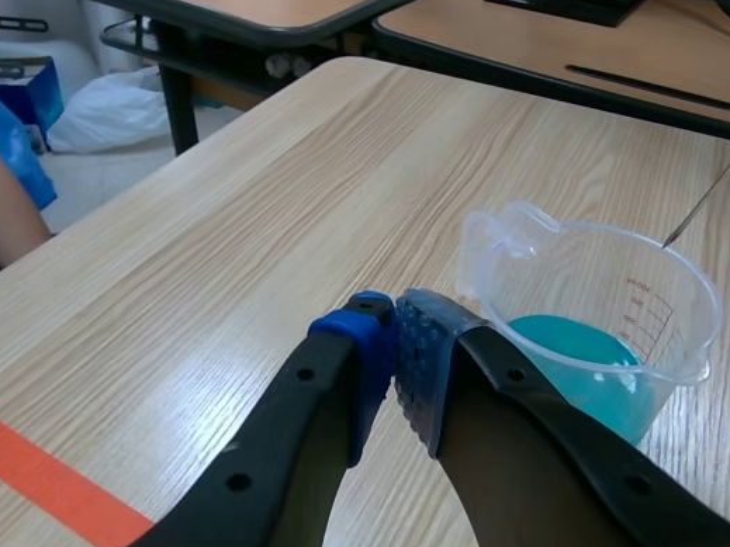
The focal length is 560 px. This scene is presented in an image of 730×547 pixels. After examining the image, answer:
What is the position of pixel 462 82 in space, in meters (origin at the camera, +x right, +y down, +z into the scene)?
(0.103, -0.204, 0.599)

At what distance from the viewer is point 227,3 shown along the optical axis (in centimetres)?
80.5

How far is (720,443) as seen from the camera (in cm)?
27.4

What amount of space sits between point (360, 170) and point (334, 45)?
1.874 ft

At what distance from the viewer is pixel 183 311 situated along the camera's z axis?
12.96 inches

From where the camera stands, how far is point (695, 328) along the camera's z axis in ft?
0.736

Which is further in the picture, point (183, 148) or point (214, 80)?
point (183, 148)

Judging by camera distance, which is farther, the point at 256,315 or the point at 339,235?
the point at 339,235

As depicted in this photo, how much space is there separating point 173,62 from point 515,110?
78.9 centimetres

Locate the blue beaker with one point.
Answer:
[599,339]

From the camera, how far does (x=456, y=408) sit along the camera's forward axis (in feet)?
0.298

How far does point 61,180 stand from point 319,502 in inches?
81.42

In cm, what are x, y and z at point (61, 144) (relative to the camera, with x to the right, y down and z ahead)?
(-109.8, -46.8, 197.3)

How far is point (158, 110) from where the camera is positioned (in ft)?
6.453

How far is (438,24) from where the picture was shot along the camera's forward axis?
2.381ft

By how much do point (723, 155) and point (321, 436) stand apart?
1.795 ft

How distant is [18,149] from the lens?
1.636m
